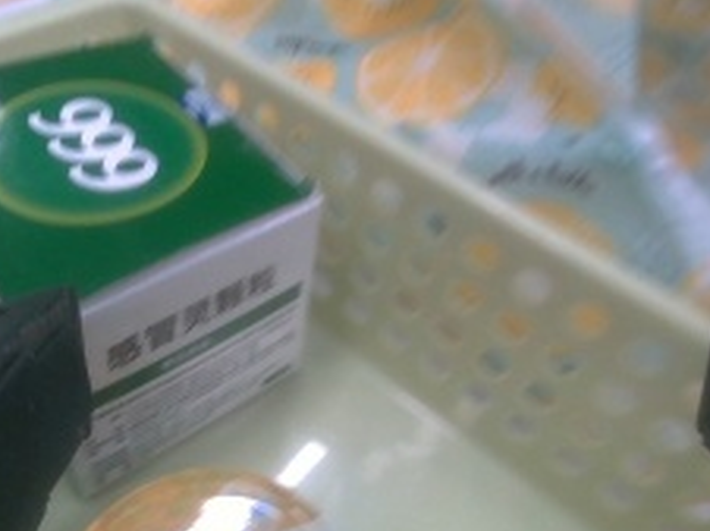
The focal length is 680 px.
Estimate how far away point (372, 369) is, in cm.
22.2
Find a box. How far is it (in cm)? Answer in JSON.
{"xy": [108, 190], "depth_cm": 15.5}
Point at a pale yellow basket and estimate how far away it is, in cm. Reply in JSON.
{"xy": [532, 504], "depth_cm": 19.7}
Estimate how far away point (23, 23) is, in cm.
19.7
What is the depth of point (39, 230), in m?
0.145
